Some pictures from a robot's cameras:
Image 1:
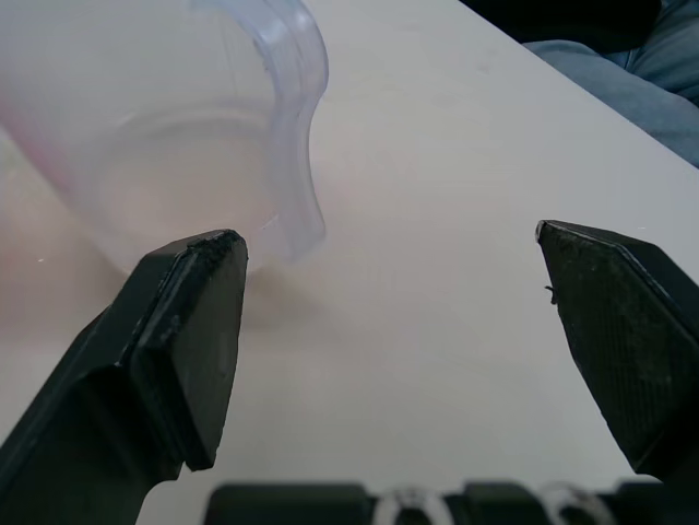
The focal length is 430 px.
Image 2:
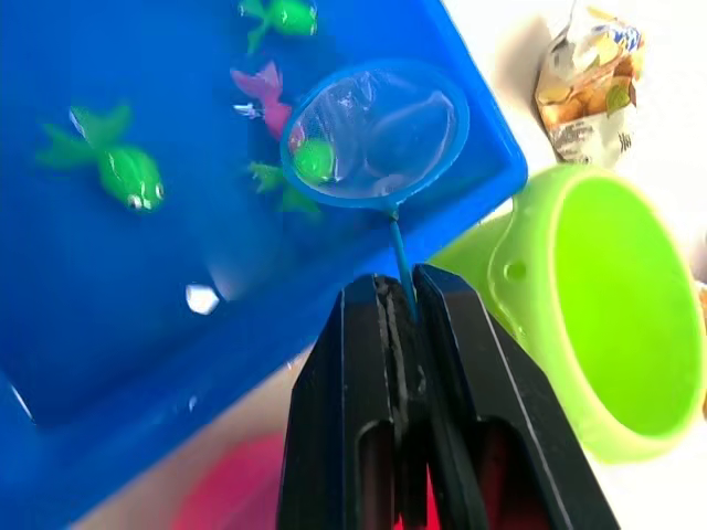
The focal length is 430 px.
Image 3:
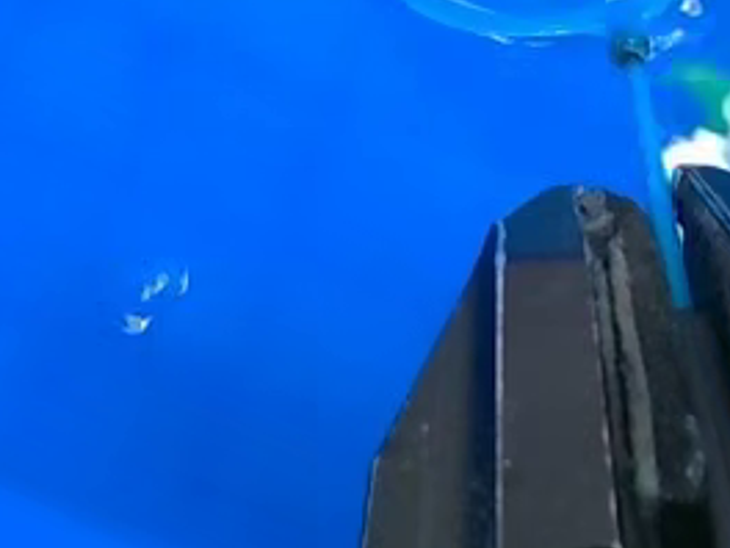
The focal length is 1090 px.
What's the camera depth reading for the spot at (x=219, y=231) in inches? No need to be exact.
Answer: 7
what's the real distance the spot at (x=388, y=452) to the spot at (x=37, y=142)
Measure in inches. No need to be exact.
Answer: 6
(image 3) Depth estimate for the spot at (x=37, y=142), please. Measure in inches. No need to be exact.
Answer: 8
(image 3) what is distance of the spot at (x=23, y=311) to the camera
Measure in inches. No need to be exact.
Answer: 7
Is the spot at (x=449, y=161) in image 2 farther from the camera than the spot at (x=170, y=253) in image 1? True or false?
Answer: True
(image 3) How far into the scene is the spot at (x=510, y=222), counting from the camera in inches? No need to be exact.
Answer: 3
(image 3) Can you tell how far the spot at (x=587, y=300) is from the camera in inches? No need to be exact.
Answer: 3
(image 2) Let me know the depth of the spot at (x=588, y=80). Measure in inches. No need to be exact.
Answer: 12
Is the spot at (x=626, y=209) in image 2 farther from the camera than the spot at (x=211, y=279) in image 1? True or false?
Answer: True
